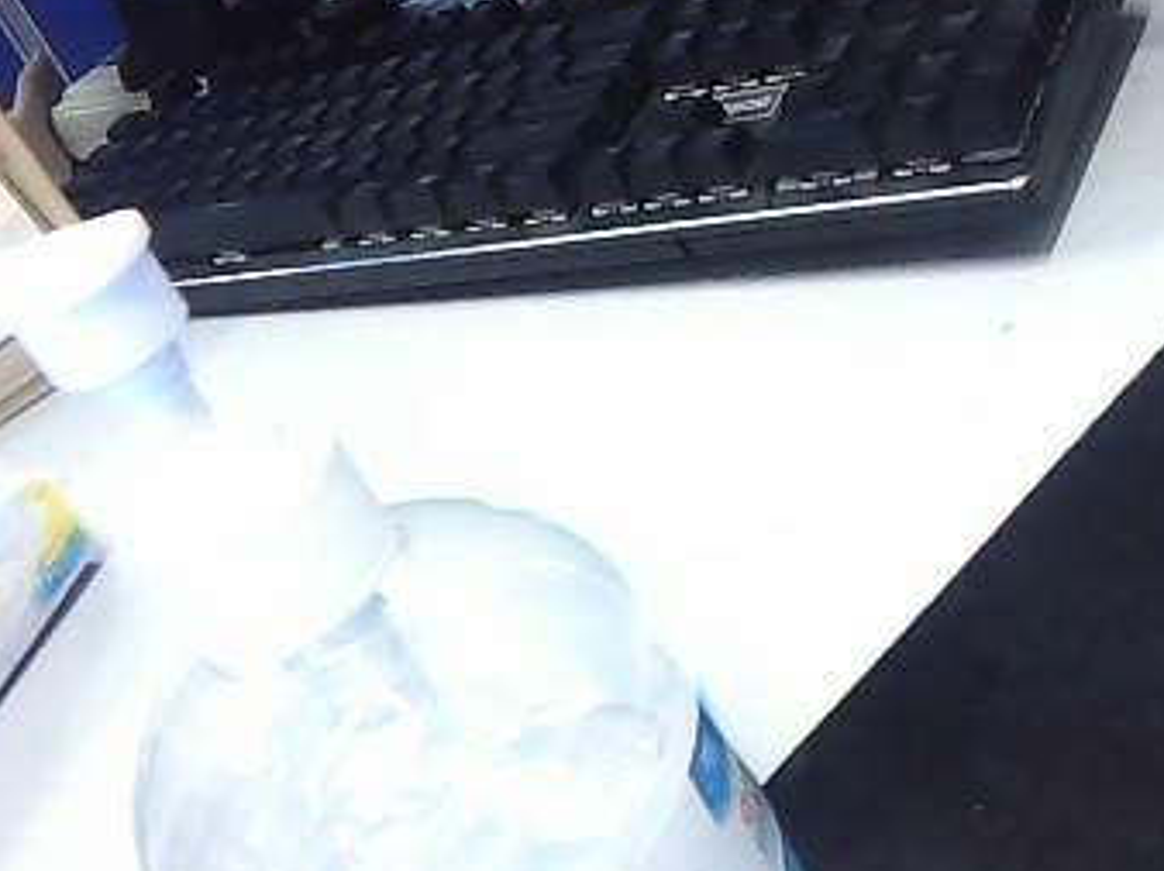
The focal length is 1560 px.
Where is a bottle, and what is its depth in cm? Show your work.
Position in the image: (428, 738)
Edges: (144, 855), (601, 560)
Apparent size = √((601 − 144)² + (855 − 560)²) = 544 px
Real size ≈ 7.4 cm
Distance from the camera = focal length × real size / apparent size = 1560 × 7.4 / 544 = 21.2 cm
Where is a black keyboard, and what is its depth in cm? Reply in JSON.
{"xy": [848, 84], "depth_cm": 42.8}
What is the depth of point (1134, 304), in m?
0.38
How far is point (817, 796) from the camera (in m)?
0.29
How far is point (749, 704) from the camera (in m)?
0.32
